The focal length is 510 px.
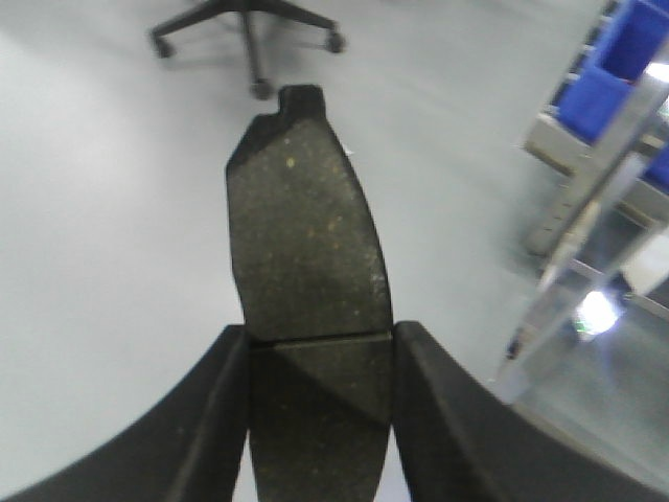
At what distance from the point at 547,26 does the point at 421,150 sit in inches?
34.37

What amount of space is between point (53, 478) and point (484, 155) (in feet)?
5.041

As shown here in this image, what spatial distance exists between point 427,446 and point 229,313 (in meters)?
1.078

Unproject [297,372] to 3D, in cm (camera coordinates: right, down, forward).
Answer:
(-0.6, 3.3, 11.7)

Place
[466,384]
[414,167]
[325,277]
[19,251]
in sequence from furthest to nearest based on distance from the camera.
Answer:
[414,167], [19,251], [325,277], [466,384]

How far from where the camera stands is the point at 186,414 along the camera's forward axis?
0.270 ft

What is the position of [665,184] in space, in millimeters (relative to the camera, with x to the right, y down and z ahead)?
(705, -89, 1071)

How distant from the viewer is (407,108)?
159.1 cm

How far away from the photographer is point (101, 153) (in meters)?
1.377

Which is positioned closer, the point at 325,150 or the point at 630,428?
the point at 325,150

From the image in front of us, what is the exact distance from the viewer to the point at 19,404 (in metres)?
0.998

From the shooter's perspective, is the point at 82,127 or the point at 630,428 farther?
the point at 82,127

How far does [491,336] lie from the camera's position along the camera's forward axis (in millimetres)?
1159

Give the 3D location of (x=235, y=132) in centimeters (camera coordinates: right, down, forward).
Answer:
(-24.3, -26.8, 145.2)

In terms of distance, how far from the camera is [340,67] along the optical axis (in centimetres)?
167.9

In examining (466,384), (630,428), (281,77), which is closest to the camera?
(466,384)

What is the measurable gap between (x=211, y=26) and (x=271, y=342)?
179.4 centimetres

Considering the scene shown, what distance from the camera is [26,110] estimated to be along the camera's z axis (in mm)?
1450

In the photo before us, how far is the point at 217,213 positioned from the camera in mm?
1286

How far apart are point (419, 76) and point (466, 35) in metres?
0.323

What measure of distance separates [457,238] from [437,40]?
0.851 meters

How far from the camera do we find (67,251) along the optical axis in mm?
1197

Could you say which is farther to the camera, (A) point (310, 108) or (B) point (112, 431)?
(B) point (112, 431)
